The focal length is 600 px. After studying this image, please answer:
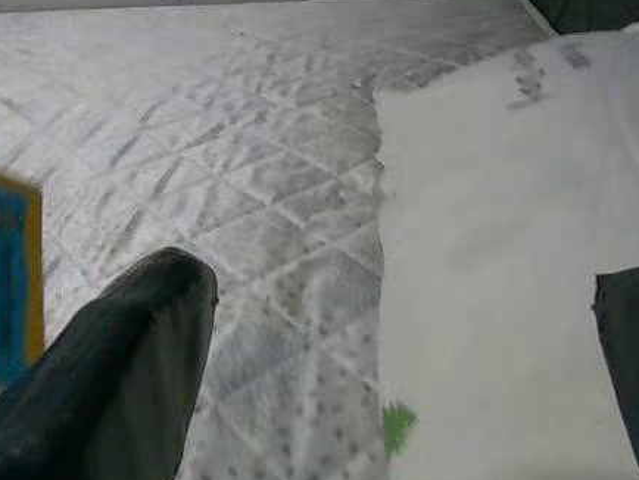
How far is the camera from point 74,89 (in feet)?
3.300

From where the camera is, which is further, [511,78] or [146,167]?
[146,167]

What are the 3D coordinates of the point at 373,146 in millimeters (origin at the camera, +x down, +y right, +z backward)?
(-117, 69, -761)

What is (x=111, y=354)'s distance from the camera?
0.068m

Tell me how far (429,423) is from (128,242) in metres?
0.422

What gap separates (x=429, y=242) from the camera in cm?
38.9

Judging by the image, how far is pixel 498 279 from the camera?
0.320 metres

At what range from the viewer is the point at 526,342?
0.918 feet

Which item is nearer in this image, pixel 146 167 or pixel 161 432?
pixel 161 432

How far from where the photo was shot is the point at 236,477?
0.389 meters

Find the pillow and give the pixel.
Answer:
(582, 279)

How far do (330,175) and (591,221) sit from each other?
0.424 m

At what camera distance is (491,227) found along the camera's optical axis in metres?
0.353

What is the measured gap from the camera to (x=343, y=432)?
0.413m

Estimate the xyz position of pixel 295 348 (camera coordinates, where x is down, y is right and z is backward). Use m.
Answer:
(0.087, -0.019, -0.485)

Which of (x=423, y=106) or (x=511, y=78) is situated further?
(x=423, y=106)

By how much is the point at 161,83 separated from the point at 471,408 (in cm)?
85.5

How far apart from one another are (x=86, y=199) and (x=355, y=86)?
1.421 feet
